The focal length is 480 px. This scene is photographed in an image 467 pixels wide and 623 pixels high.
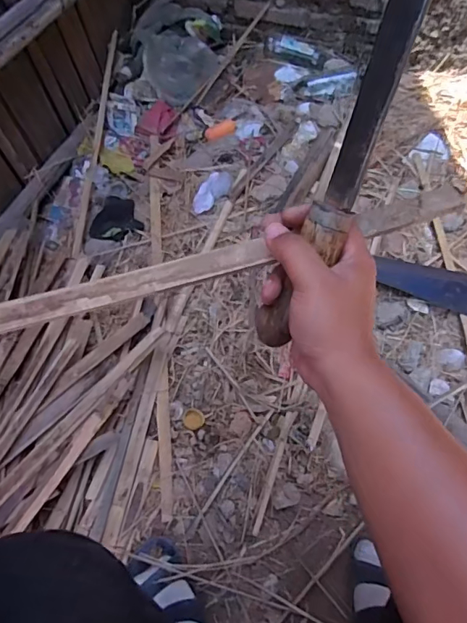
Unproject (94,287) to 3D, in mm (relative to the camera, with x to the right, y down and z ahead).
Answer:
(-104, -18, 380)

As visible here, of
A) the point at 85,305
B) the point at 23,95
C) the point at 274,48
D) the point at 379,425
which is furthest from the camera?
the point at 274,48

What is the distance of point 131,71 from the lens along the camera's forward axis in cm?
130.4

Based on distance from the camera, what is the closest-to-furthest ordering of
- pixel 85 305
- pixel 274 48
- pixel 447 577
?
pixel 447 577
pixel 85 305
pixel 274 48

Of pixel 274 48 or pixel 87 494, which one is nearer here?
pixel 87 494

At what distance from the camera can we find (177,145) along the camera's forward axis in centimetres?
121.1

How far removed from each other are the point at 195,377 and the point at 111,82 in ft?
2.751

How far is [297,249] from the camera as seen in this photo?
0.324m

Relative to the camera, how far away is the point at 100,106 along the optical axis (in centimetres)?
122.6

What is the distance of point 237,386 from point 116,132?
0.743 m

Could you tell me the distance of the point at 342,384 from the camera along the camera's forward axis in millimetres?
318

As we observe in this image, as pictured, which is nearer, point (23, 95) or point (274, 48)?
point (23, 95)

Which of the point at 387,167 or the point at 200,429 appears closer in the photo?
the point at 200,429

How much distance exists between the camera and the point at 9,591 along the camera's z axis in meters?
0.397

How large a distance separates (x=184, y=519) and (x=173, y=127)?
0.934 metres

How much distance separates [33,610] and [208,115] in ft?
3.762

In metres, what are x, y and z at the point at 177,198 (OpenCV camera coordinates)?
(-0.123, -0.259, 1.130)

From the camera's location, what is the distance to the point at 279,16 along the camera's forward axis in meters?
1.319

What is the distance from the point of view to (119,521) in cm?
79.9

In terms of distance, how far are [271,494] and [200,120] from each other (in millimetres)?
933

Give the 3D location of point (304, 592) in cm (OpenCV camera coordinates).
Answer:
(11.4, 44.0, 72.1)

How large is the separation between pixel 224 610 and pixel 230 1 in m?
1.458

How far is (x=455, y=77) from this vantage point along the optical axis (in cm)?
122.2
